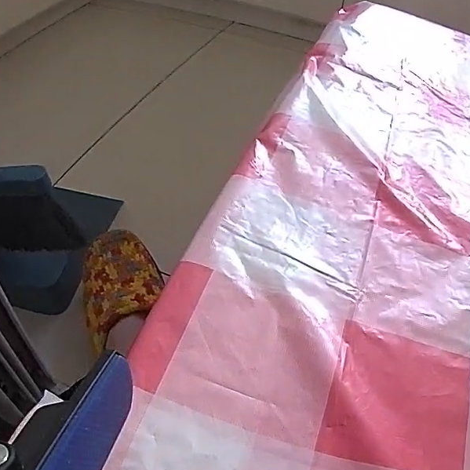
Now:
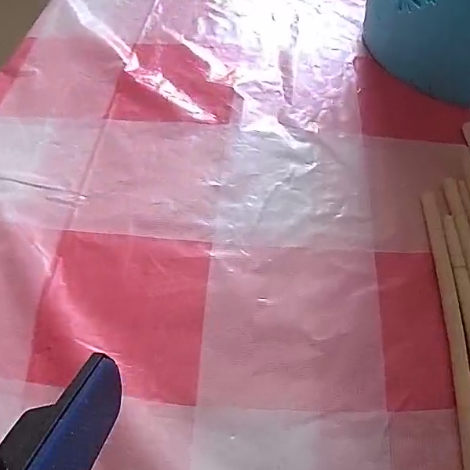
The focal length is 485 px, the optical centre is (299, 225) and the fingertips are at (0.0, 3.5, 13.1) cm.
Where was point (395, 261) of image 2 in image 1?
out of view
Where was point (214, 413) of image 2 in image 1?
out of view
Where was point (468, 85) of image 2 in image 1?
out of view
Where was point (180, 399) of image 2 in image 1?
out of view
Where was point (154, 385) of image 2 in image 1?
[429, 468]
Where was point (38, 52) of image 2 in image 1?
[294, 133]
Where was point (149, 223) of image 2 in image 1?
[421, 331]
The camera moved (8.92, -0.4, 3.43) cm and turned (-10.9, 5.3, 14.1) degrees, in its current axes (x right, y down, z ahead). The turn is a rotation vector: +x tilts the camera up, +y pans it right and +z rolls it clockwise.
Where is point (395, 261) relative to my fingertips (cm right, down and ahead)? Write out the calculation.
Same point in image 1: out of view, so can't triangulate
Depth ≈ 16.5 cm
Right of the camera = (x − centre x) × depth ÷ focal length = (395 − 299) × 16.5 ÷ 485 = 3.3 cm
Down from the camera = (y − centre y) × depth ÷ focal length = (261 − 225) × 16.5 ÷ 485 = 1.2 cm
From the fingertips = (right, down, depth) − fingertips = (3.3, 1.2, 16.5) − (0.0, 3.5, 13.1) = (3.3, -2.3, 3.4) cm
Between the fingers? no
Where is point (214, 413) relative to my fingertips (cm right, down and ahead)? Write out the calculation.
Same point in image 1: out of view, so can't triangulate
Depth ≈ 12.9 cm
Right of the camera ≈ -2.4 cm
Down from the camera ≈ 5.4 cm
From the fingertips = (right, down, depth) − fingertips = (-2.4, 5.4, 12.9) − (0.0, 3.5, 13.1) = (-2.4, 1.9, -0.2) cm
Between the fingers? maybe
